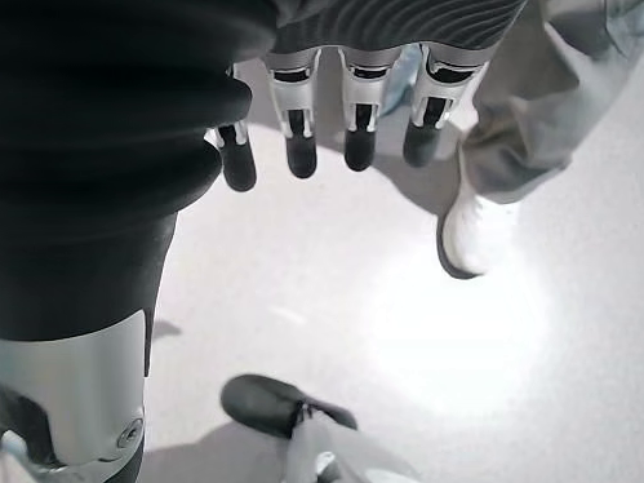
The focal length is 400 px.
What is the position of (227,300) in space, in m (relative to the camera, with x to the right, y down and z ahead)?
(-0.132, 0.083, 0.562)

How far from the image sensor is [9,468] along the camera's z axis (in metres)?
0.52

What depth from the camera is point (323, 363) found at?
54.1 centimetres

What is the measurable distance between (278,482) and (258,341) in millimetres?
174

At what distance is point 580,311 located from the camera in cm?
54.5

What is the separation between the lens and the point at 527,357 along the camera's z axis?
21.06 inches

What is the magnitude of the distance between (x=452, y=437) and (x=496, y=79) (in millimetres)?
444

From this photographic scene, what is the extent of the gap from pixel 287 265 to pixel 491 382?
0.32 meters

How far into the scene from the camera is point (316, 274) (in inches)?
22.30

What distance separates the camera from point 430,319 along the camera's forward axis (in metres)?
0.55

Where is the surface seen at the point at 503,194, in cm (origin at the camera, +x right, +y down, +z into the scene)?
(23.5, -6.0, 50.8)

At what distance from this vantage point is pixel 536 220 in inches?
22.46

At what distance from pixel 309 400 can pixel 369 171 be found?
0.33 metres

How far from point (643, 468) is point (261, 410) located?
494 mm

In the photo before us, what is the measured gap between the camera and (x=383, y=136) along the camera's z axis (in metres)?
0.60

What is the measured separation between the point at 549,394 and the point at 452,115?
417 millimetres

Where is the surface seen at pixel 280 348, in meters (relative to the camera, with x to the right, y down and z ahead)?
(-0.057, 0.146, 0.548)

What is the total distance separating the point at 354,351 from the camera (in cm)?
54.2
